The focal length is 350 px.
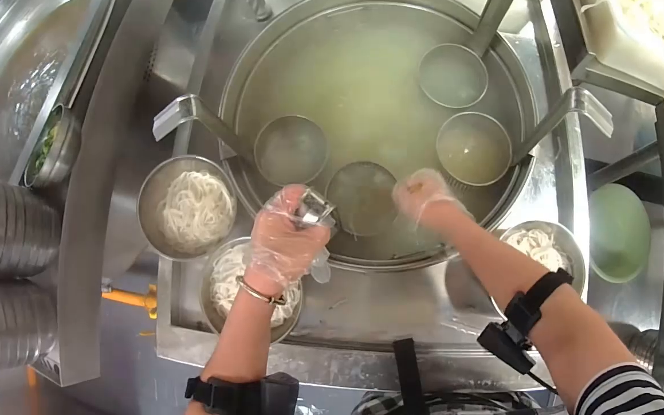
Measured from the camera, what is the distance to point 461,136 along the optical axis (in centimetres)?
58.1

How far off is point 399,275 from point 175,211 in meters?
0.356

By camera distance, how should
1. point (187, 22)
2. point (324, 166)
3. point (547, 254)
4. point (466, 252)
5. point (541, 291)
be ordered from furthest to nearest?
point (187, 22) → point (324, 166) → point (547, 254) → point (466, 252) → point (541, 291)

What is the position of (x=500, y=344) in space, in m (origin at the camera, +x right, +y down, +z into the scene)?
(0.175, 0.142, 0.319)

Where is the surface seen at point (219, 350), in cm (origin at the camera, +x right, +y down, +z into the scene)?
(-10.8, 13.4, 30.4)

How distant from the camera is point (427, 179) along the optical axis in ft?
1.455

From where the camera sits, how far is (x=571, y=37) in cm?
52.1

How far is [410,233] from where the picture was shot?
17.30 inches

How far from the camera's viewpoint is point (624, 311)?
3.046ft

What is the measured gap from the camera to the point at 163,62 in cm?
86.2

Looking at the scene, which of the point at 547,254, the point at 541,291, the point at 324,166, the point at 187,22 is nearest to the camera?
the point at 541,291

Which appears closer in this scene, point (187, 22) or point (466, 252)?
point (466, 252)

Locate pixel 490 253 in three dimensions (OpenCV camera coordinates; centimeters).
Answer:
(16.9, 4.8, 34.8)

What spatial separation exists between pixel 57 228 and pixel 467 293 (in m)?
0.696

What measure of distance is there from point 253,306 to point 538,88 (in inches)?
22.87

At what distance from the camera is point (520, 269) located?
311 mm

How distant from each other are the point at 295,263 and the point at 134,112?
64.1 centimetres

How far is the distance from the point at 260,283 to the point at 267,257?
0.026 meters

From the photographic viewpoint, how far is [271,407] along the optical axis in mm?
291

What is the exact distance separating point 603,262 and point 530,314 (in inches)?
44.18

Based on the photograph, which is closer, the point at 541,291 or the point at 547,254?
the point at 541,291

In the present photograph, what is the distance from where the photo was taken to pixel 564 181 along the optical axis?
1.583 feet

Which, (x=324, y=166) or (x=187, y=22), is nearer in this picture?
(x=324, y=166)
